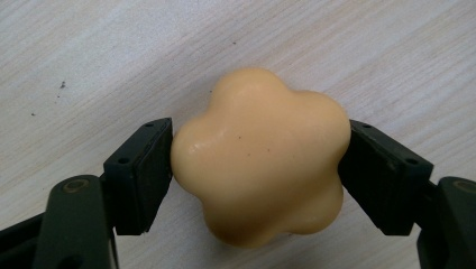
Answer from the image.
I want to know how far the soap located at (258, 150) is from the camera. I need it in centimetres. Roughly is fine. 8 cm
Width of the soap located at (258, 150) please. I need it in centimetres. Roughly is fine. 6 cm
